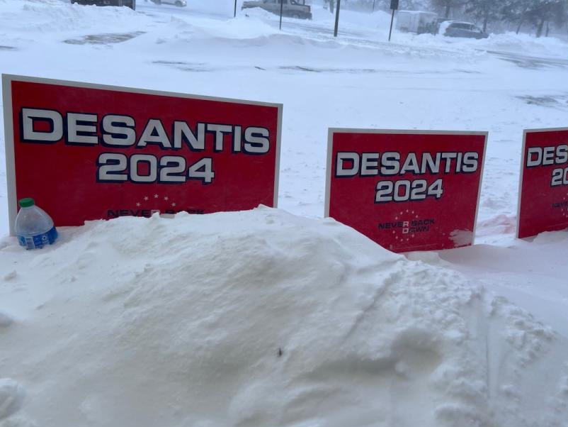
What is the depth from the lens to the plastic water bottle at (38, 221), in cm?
279.1
